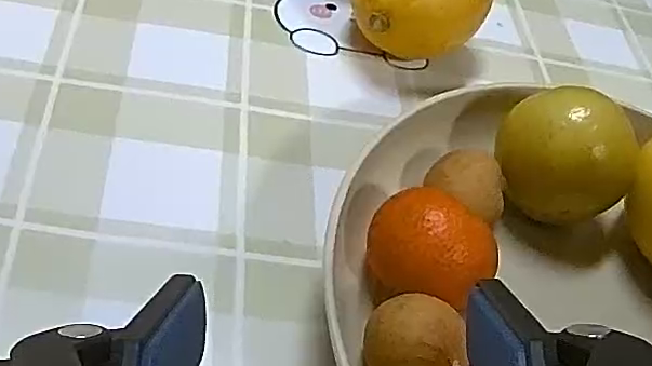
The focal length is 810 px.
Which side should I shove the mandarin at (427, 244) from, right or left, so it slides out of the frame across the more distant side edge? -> right
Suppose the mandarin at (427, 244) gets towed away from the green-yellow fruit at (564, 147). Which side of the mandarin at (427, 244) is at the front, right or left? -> left
